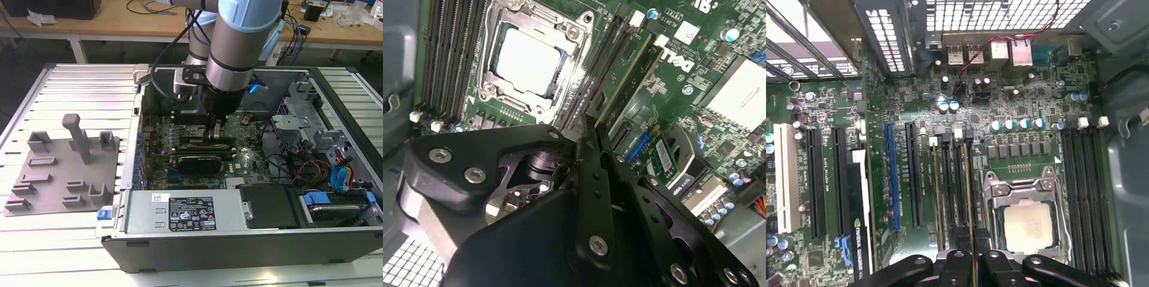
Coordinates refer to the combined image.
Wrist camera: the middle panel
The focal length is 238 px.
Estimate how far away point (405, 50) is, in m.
0.19
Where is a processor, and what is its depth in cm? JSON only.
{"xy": [529, 63], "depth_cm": 18.2}
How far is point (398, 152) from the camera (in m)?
0.23
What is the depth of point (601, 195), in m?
0.09
